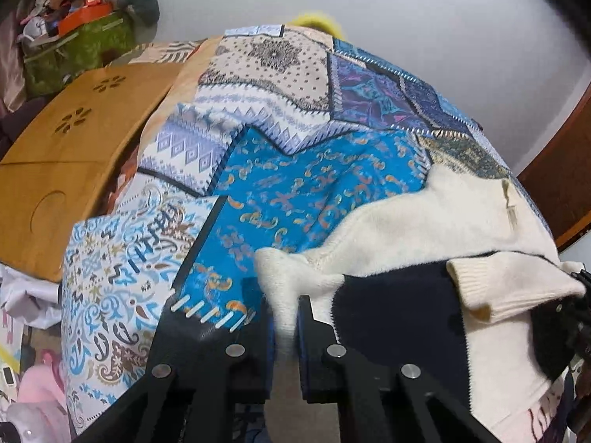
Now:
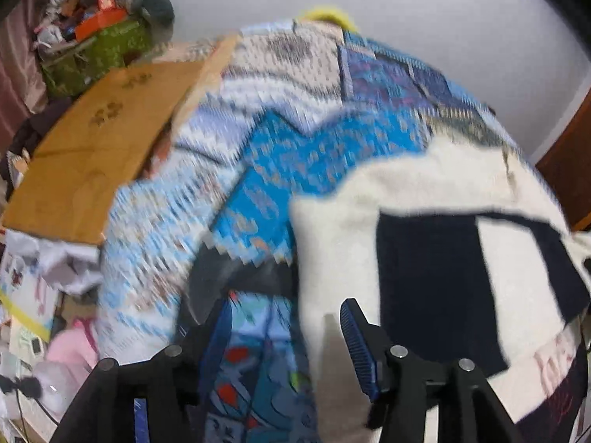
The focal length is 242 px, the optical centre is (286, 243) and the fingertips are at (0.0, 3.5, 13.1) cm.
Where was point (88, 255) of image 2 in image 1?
[48, 293]
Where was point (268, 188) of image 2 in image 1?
[245, 228]
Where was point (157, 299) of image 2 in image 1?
[120, 370]
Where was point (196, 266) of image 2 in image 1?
[159, 333]
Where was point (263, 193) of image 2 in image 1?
[238, 235]
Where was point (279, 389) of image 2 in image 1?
out of view
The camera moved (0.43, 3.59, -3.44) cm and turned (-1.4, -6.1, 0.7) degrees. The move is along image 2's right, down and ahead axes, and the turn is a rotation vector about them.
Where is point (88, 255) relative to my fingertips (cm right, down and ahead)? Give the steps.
Same point in image 1: (48, 293)
Lens distortion: too large to triangulate
Depth ≈ 21.3 cm
Right of the camera ≈ -23.3 cm
Down from the camera ≈ 1.3 cm
From the fingertips = (right, down, depth) − fingertips = (-23.3, 1.3, 21.3) − (0.0, 3.5, 13.1) = (-23.3, -2.2, 8.2) cm
If I closed now, would that point be between the fingertips? no
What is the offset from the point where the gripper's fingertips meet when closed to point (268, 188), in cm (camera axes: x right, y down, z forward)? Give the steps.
Same point in image 1: (245, 228)
Lens distortion: small
Without the rotation = (245, 228) rotated by (1.4, 6.1, -0.7) degrees = (271, 223)
Parallax in y = 223 − 188 = 35 px
Pixels from centre = 223 − 243 = -20 px
Depth = (focal length × move down − pixels from centre × move ahead) ÷ parallax = (242 × 3.59 − (-20) × (-3.44)) ÷ 35 = (868.78 − 68.8) ÷ 35 = 799.98 ÷ 35 = 22.9 cm
Right of the camera = (x − centre x) × depth ÷ focal length = (268 − 286) × 22.9 ÷ 242 = -1.7 cm
Down from the camera = (y − centre y) × depth ÷ focal length = (188 − 243) × 22.9 ÷ 242 = -5.2 cm
From the fingertips = (right, down, depth) − fingertips = (-1.7, -5.2, 22.9) − (0.0, 3.5, 13.1) = (-1.7, -8.7, 9.8) cm
If I closed now, would that point be between the fingertips? no
